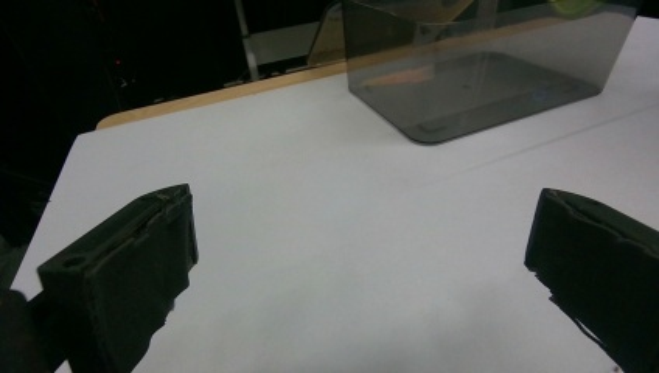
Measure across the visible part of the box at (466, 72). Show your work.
Real size ≈ 25.2 cm
Endpoints: (348, 72), (610, 72)
Size in the image = 610 − 348 = 262 px
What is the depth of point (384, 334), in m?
0.165
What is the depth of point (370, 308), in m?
0.177
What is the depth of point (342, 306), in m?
0.179
